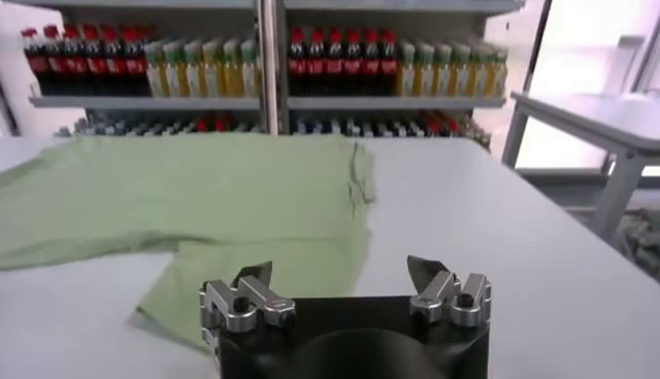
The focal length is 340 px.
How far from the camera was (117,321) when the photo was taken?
0.271 m

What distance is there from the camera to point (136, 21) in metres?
1.475

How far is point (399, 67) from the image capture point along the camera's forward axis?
1333 millimetres

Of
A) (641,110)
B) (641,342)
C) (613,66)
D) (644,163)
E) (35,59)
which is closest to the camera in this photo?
(641,342)

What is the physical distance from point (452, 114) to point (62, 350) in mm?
1597

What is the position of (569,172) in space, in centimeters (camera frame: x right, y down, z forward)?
(153.8, -13.7, 221.3)

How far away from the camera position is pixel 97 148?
0.618 meters

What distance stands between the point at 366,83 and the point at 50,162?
1.069 meters

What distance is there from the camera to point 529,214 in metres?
0.436

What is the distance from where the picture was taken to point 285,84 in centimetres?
130.5

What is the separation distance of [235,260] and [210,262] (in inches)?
0.91

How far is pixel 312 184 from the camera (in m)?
0.501

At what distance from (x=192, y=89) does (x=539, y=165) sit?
2.081 meters

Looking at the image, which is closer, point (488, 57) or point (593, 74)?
point (488, 57)

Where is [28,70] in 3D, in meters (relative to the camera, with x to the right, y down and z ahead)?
(-1.680, -0.675, 1.867)

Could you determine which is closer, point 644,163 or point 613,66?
point 644,163

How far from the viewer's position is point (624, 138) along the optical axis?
2.519 feet

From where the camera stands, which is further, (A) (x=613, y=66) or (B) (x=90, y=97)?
(B) (x=90, y=97)

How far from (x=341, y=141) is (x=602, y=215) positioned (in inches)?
26.45

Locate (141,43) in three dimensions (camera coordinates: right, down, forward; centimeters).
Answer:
(-72.6, -56.5, 128.0)

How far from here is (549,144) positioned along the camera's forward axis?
2113mm

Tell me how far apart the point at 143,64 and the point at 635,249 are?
74.64 inches

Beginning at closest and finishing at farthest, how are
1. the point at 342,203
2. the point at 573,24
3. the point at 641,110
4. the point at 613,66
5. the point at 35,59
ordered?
the point at 342,203
the point at 641,110
the point at 613,66
the point at 35,59
the point at 573,24
